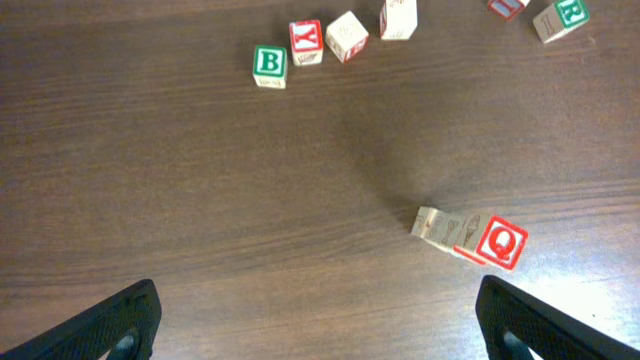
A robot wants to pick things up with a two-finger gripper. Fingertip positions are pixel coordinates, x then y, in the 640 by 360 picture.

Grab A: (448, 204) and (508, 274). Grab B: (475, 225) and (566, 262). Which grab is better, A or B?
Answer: A

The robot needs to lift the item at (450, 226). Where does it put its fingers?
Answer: [[469, 274], [482, 201]]

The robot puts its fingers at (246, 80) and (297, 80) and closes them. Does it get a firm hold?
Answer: Yes

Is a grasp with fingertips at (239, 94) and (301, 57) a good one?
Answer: No

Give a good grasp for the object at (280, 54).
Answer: [[263, 43], [278, 101]]

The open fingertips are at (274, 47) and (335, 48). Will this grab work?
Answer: No

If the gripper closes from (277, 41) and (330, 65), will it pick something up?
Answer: Yes

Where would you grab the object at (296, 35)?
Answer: [[297, 14], [314, 82]]

